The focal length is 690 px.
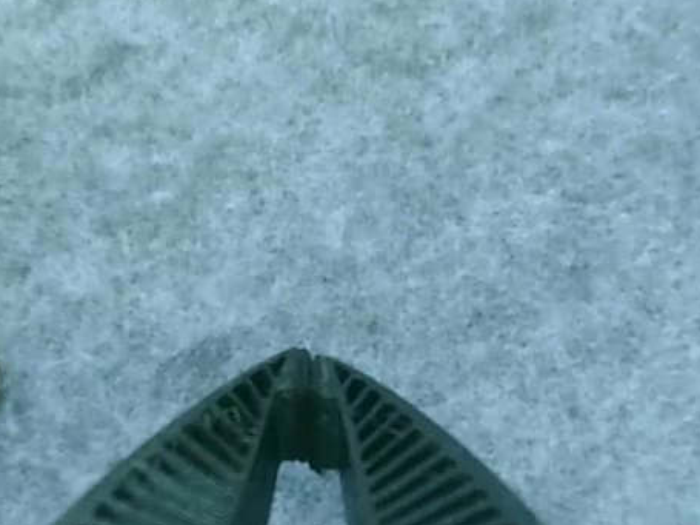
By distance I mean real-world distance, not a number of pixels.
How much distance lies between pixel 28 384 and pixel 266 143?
0.07 m

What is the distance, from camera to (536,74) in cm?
14.2

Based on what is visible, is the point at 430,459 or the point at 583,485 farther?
the point at 583,485

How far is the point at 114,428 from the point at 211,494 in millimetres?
59

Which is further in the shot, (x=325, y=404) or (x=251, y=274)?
(x=251, y=274)

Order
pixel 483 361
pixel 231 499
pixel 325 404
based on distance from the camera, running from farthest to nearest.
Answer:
pixel 483 361
pixel 325 404
pixel 231 499

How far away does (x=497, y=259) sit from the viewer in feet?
0.45

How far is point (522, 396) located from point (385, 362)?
2.7 cm

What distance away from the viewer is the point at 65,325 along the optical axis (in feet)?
0.48

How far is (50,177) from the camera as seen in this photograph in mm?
152

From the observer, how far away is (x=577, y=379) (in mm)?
133

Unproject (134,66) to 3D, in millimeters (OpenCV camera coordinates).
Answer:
(-48, -43, 153)

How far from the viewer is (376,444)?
4.05 inches

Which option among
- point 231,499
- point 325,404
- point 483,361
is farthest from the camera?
point 483,361

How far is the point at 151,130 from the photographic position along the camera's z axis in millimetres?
151

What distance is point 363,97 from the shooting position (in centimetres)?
14.6

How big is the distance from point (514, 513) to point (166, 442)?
4.9 centimetres

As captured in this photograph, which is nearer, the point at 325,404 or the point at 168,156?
the point at 325,404

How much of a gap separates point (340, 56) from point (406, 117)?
0.02 metres

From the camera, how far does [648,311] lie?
0.438ft

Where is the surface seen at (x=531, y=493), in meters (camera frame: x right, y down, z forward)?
(0.034, 0.043, 0.131)

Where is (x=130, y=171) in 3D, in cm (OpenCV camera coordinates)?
(-4.8, -2.0, 15.0)

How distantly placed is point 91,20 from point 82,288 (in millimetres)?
61
